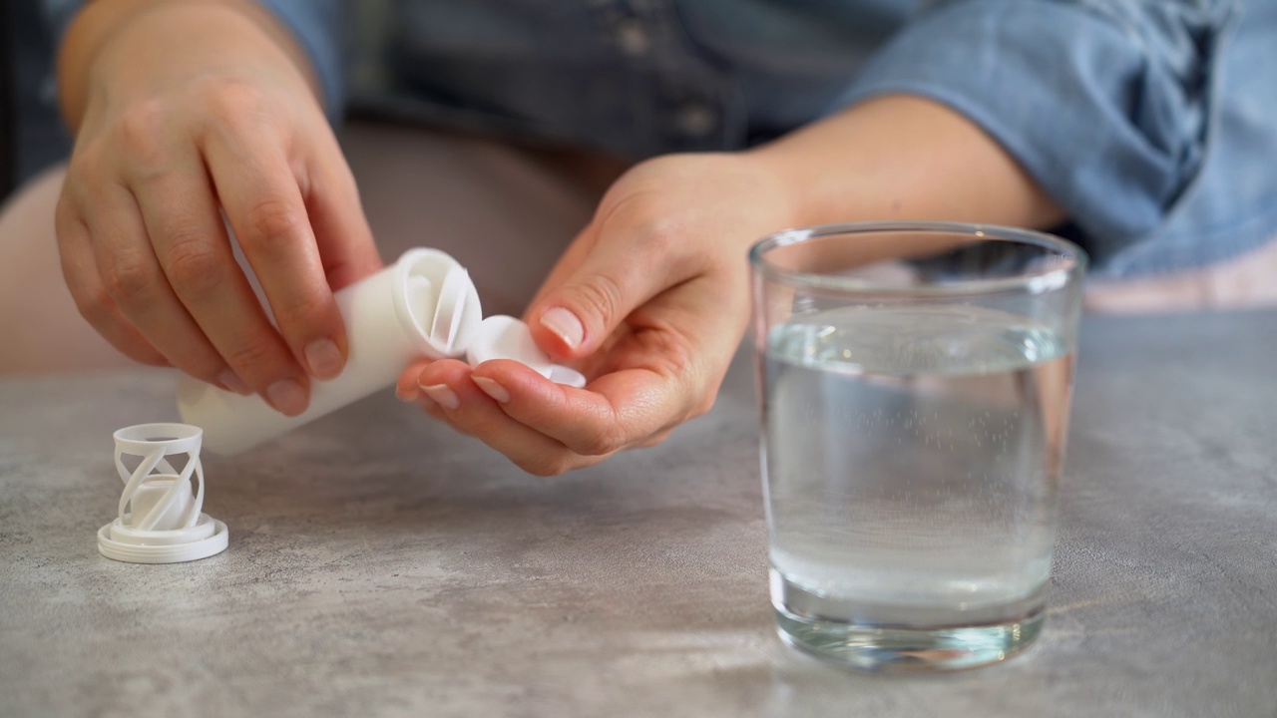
Work out how long the plastic bottle lid seen at (161,500) is.
Answer:
3.7 cm
Work out how long the glass of water seen at (915,433) is.
Answer:
10.0 cm
Work out how long the white effervescent tablet seen at (507,344) is.
Answer:
2.3 cm
Please report the distance between the lens and the white effervescent tablet seen at (507,344).
Answer:
49.7 cm
With the gripper opened to 4 cm, will the glass of water seen at (915,433) fit between the fingers?
Answer:
nope
To grasp the white pill bottle, what opening width is needed?
Answer:
2.9 cm
